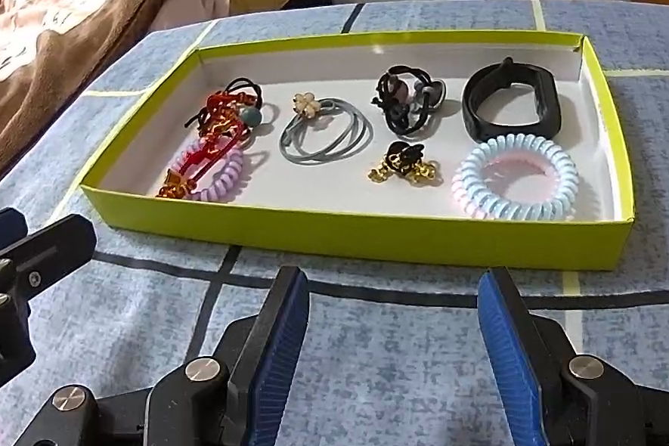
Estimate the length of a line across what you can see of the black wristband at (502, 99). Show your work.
Real size ≈ 5.2 cm
Edges: (462, 101), (557, 97)
Size in pixels = √((557 - 462)² + (101 - 97)²) = 95 px
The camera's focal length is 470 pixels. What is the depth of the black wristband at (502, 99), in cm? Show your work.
Distance from the camera = focal length × real size / size in pixels = 470 × 5.2 / 95 = 25.7 cm
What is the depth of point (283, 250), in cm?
21.1
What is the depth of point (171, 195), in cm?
22.6
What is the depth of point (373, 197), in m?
0.227
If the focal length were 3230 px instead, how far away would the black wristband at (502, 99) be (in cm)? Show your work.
Distance from the camera = focal length × real size / size in pixels = 3230 × 5.2 / 95 = 176.8 cm
